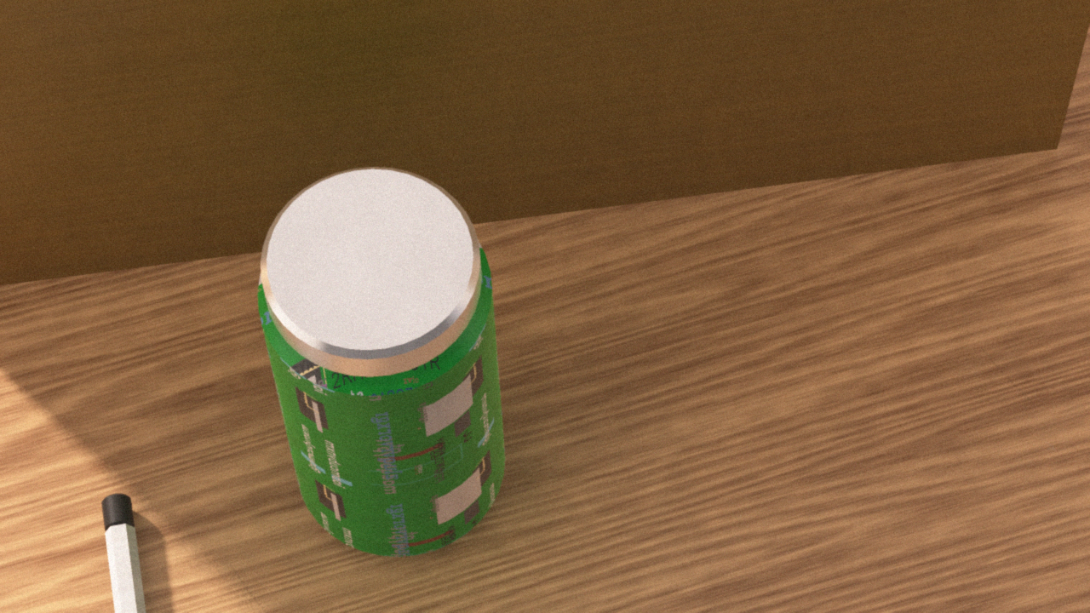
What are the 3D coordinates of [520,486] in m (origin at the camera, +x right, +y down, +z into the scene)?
(-0.008, 0.060, 0.974)

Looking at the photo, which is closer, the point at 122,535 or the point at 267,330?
the point at 267,330

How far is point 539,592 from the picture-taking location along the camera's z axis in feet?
3.135

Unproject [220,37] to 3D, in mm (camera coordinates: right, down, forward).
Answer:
(-100, -83, 899)

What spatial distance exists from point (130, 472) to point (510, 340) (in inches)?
5.35

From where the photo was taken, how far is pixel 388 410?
861 millimetres

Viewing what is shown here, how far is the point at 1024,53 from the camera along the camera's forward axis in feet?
3.187

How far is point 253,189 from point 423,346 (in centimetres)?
16.3

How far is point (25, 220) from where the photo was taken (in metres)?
0.978

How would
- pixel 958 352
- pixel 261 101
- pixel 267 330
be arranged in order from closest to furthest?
pixel 267 330 → pixel 261 101 → pixel 958 352

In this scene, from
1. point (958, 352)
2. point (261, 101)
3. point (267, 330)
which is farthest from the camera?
point (958, 352)

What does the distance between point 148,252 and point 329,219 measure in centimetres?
16.8

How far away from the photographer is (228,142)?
0.953 metres

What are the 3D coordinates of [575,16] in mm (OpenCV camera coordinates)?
(9, -91, 916)

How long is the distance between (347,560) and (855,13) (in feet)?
0.798

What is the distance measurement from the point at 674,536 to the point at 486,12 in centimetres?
18.7

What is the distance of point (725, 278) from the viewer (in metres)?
1.009

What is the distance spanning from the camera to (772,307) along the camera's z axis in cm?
100.3

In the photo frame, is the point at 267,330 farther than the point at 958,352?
No

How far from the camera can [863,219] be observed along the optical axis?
1.019 meters

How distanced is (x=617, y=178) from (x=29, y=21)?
0.225 metres

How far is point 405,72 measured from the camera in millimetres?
931
